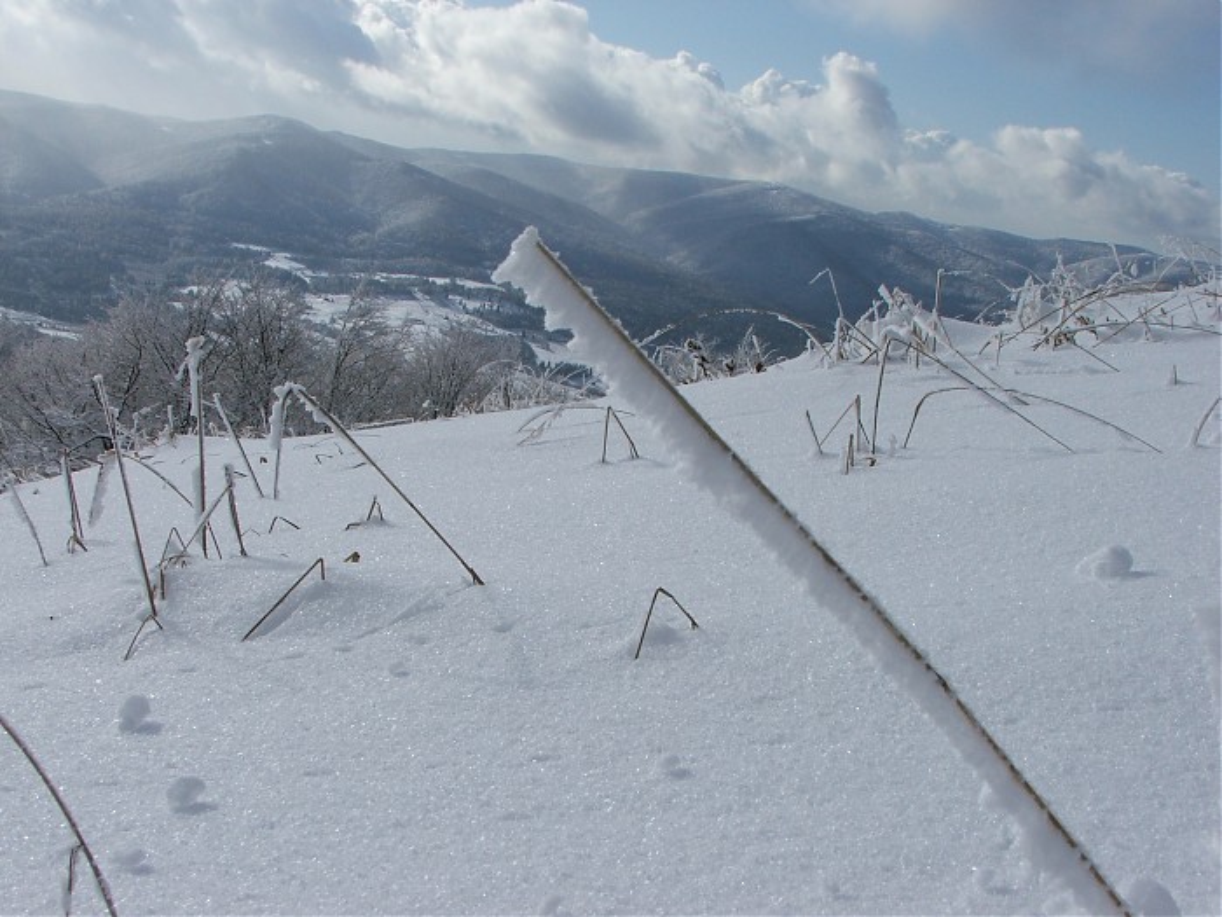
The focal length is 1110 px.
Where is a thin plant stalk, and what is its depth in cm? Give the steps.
Position in the image: (1030, 399)
Edges: (919, 400), (1161, 451)
Size in pixels = √((1161 − 919)² + (451 − 400)²) = 247 px
True size ≈ 44.4 cm
Distance from the camera = focal length × true size ÷ size in pixels = 1110 × 44.4 ÷ 247 = 199.5 cm
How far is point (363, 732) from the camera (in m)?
0.988
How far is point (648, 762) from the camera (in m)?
0.932
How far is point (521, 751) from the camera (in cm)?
95.2
